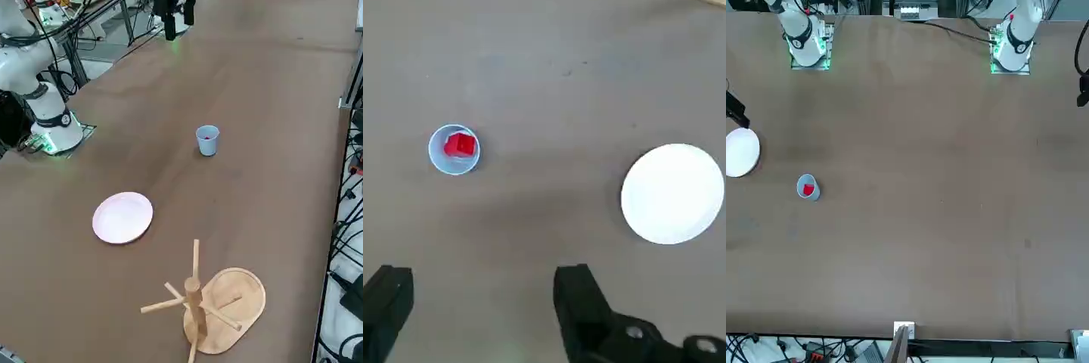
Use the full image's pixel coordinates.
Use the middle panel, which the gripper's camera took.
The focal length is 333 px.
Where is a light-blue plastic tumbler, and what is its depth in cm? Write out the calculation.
Position in the image: (437, 153)
Edges: (428, 150), (480, 150)
Apparent size = 480 - 428 = 52 px
True size ≈ 8.1 cm
Depth = focal length × true size / apparent size = 333 × 8.1 / 52 = 51.9 cm
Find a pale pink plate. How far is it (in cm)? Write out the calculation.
Position in the image: (672, 194)
Edges: (620, 194), (723, 194)
Apparent size = 723 - 620 = 103 px
True size ≈ 18.7 cm
Depth = focal length × true size / apparent size = 333 × 18.7 / 103 = 60.5 cm
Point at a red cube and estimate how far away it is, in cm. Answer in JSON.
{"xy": [460, 143], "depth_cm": 53.7}
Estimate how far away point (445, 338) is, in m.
0.652
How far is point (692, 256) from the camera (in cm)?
62.5
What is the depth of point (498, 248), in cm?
61.6
